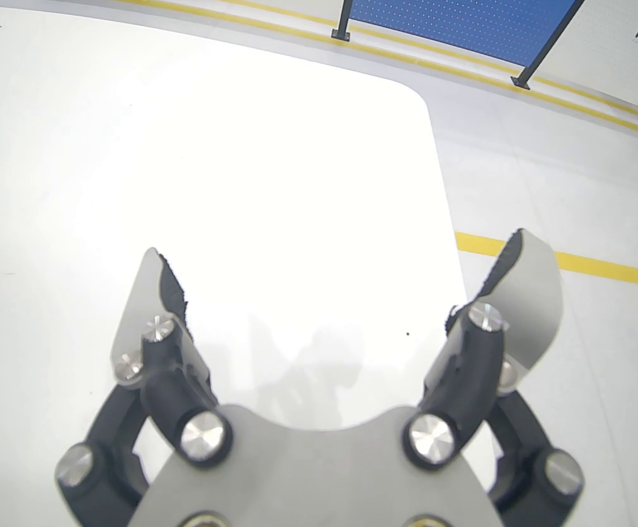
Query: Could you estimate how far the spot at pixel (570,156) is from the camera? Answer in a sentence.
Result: The z-distance from the camera to the spot at pixel (570,156) is 1.94 m.
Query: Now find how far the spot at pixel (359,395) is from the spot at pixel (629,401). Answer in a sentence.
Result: A straight line from the spot at pixel (629,401) to the spot at pixel (359,395) would be 1.54 m long.
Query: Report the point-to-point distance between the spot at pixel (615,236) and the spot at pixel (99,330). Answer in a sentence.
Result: The 3D distance between the spot at pixel (615,236) and the spot at pixel (99,330) comes to 2.31 m.
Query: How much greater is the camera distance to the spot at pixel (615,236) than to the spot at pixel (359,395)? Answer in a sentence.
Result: The camera's distance to the spot at pixel (615,236) is greater than its distance to the spot at pixel (359,395) by 1.40 m.
